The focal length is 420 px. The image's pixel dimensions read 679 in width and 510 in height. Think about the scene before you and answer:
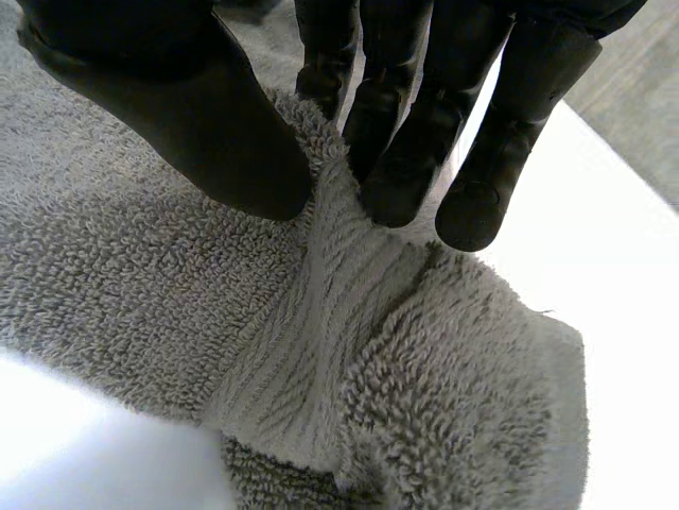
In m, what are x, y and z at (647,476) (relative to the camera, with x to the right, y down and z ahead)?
(0.242, 0.174, 0.321)

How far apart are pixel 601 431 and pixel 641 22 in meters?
0.514

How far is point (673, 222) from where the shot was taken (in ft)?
1.675

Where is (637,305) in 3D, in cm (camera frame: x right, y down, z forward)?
(30.1, 5.4, 41.4)

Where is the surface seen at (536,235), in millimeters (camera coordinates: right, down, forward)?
(205, -17, 426)

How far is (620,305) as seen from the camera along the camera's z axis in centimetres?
40.8

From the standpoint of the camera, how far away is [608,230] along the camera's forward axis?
464 mm

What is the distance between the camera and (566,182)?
19.23 inches

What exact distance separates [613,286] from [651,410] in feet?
0.394

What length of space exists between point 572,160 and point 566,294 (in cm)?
21.0

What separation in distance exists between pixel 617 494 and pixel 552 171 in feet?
1.093

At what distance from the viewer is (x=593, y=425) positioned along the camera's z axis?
1.090ft

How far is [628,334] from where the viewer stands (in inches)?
15.41

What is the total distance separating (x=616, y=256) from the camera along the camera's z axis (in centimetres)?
44.4

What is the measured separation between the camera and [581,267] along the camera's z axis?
42.1 cm

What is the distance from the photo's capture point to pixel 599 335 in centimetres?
38.1
